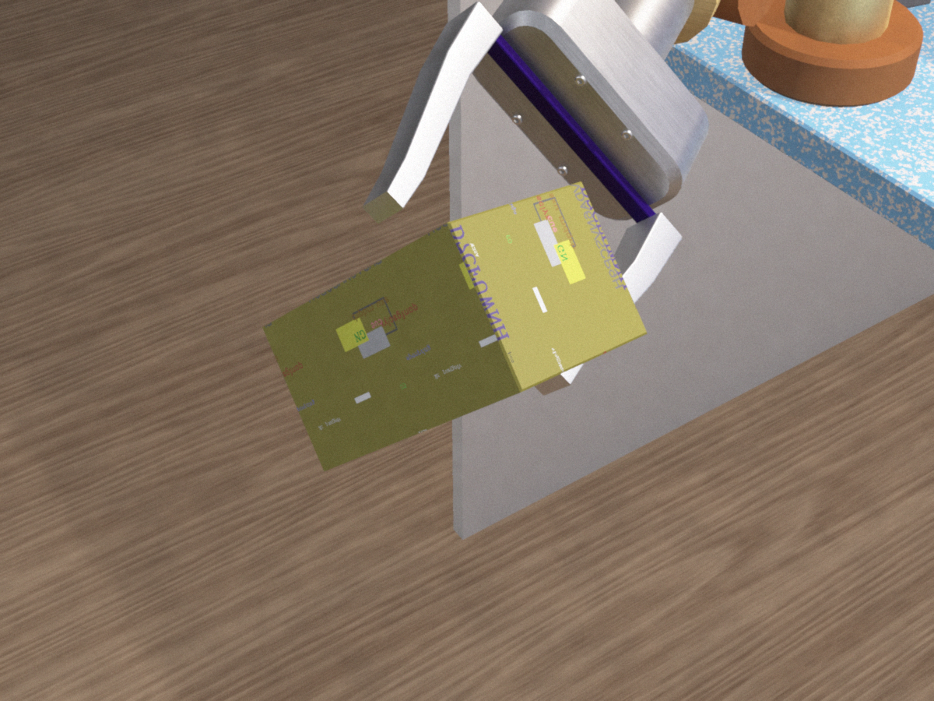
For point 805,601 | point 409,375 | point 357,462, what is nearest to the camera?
point 409,375

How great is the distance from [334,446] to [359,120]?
5.984ft

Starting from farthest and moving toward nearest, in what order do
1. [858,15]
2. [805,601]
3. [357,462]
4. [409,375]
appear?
[357,462], [805,601], [858,15], [409,375]

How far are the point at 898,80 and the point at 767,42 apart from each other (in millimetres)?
89

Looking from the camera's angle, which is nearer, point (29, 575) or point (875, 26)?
point (875, 26)

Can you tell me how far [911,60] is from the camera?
2.943 feet

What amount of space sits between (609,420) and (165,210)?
0.85 metres

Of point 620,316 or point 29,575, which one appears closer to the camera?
point 620,316

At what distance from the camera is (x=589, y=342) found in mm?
513

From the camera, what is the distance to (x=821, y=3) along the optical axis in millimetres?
883

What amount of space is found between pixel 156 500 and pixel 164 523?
41 millimetres

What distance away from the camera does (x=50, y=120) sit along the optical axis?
232.9 centimetres

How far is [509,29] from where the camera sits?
622 millimetres

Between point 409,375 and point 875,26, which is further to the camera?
point 875,26

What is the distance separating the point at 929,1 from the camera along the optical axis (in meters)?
1.01

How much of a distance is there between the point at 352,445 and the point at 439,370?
6.6 cm

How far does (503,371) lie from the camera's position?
485 mm

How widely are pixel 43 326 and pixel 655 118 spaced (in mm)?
1454

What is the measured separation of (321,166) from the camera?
2.22m

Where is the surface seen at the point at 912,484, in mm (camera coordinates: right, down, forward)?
(553, 166, 1696)

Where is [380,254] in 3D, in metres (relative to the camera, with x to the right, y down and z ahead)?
(-0.130, -0.144, 2.048)

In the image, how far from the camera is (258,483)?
169.7 centimetres

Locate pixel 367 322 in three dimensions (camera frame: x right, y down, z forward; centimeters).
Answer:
(-3.8, -1.1, 52.6)
